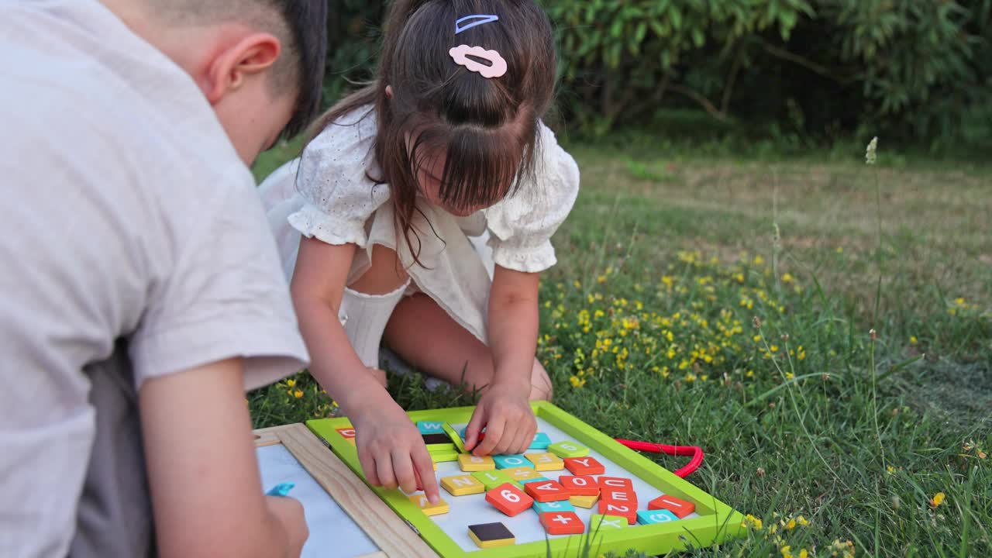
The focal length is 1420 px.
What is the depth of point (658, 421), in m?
1.539
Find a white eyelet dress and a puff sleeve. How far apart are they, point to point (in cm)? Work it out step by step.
White eyelet dress: pixel (440, 235), depth ~ 166.3 cm
Puff sleeve: pixel (535, 211), depth ~ 159.3 cm
Difference across the image ~ 11.2 cm
Depth difference = 166.3 - 159.3 = 7.0 cm
Straight-line distance = sqrt(difference across the image**2 + depth difference**2) = sqrt(11.2**2 + 7.0**2) = 13.2 cm
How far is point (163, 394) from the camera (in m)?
0.978
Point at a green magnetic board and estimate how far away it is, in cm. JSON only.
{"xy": [601, 541], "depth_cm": 124.7}
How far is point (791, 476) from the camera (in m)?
1.423
